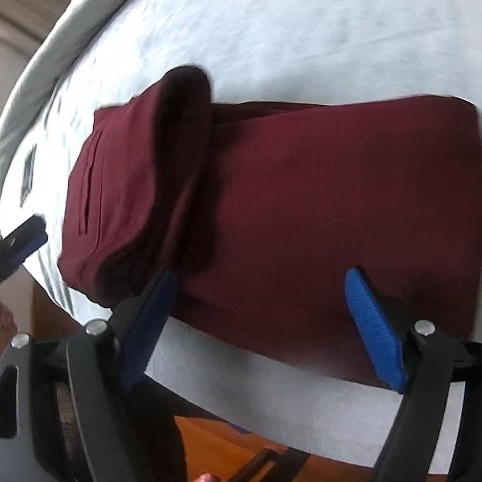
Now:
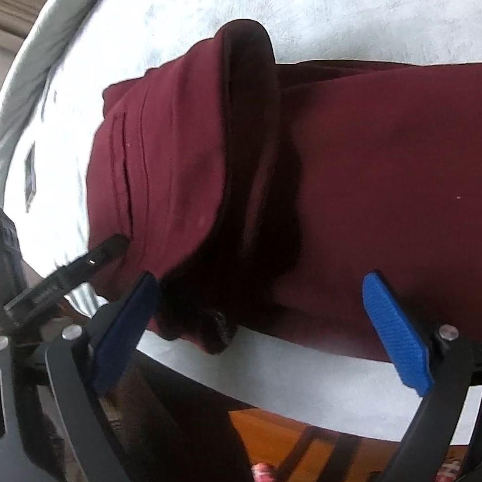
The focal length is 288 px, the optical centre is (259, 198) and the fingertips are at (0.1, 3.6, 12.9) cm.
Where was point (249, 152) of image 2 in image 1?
[183, 172]
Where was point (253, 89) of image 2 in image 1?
[194, 122]
